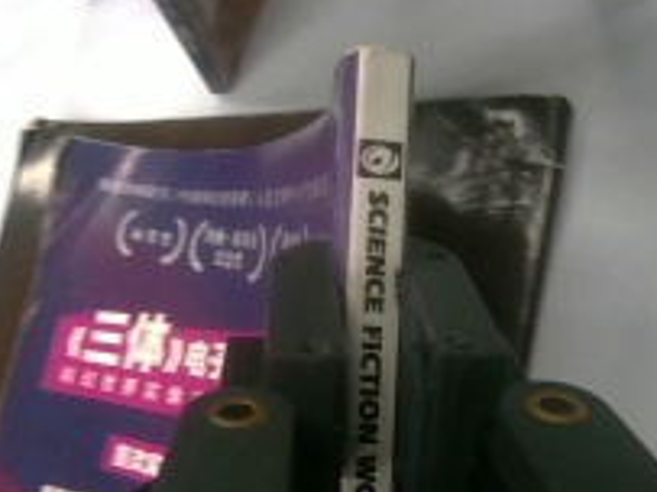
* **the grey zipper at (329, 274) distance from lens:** Not found.
